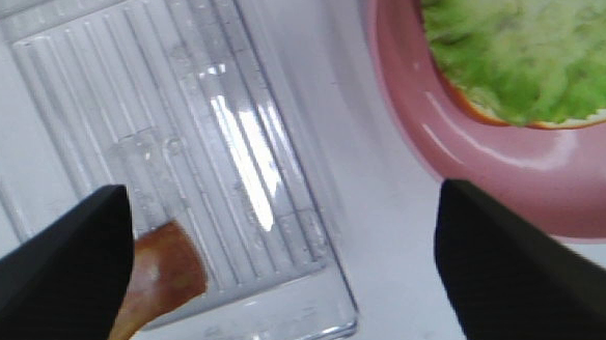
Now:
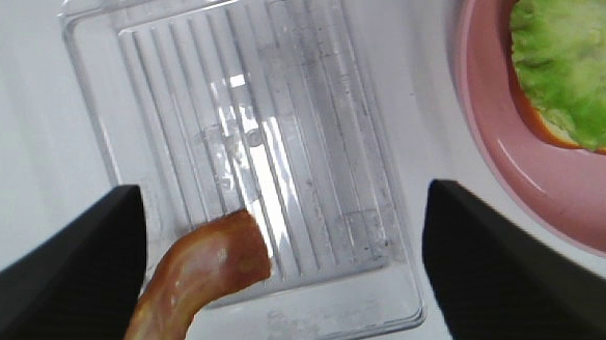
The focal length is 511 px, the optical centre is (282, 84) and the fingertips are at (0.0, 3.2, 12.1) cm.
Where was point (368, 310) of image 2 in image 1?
[306, 319]
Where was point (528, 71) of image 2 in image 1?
[445, 49]
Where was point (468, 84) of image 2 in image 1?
[383, 68]
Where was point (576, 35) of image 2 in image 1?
[491, 6]
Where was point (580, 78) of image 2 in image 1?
[500, 51]
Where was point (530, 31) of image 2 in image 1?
[442, 6]
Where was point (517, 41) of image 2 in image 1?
[429, 19]
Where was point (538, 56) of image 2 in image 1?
[453, 32]
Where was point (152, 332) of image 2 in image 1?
out of view
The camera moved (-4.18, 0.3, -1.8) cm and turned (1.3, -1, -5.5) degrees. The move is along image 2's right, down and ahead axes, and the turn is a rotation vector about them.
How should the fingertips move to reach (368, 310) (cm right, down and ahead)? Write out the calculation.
Same point in image 1: (306, 319)
Lens distortion: small
Corrected for the turn = (306, 319) rotated by (-1.3, 1, 5.5) degrees = (292, 335)
Shift in x = 292 − 368 = -76 px
Pixels from centre = 292 − 282 = 10 px
Depth = (focal length × move right − pixels from centre × move ahead) / shift = (511 × (-4.18) − 10 × (-1.8)) / (-76) = (-2135.98 − (-18)) / (-76) = -2117.98 / (-76) = 27.9 cm
Right of the camera = (x − centre x) × depth / focal length = (368 − 282) × 27.9 / 511 = 4.7 cm
Down from the camera = (y − centre y) × depth / focal length = (310 − 84) × 27.9 / 511 = 12.3 cm
From the fingertips = (right, down, depth) − fingertips = (4.7, 12.3, 27.9) − (0.0, 3.2, 12.1) = (4.7, 9.1, 15.8) cm
Between the fingers? no
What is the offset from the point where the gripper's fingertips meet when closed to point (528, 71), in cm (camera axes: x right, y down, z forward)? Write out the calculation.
Same point in image 1: (445, 49)
Lens distortion: small
Corrected for the turn = (445, 49) rotated by (-1.3, 1, 5.5) degrees = (457, 77)
Shift in x = 457 − 528 = -71 px
Pixels from centre = 457 − 282 = 175 px
Depth = (focal length × move right − pixels from centre × move ahead) / shift = (511 × (-4.18) − 175 × (-1.8)) / (-71) = (-2135.98 − (-315)) / (-71) = -1820.98 / (-71) = 25.6 cm
Right of the camera = (x − centre x) × depth / focal length = (528 − 282) × 25.6 / 511 = 12.3 cm
Down from the camera = (y − centre y) × depth / focal length = (71 − 84) × 25.6 / 511 = -0.7 cm
From the fingertips = (right, down, depth) − fingertips = (12.3, -0.7, 25.6) − (0.0, 3.2, 12.1) = (12.3, -3.9, 13.5) cm
Between the fingers? no
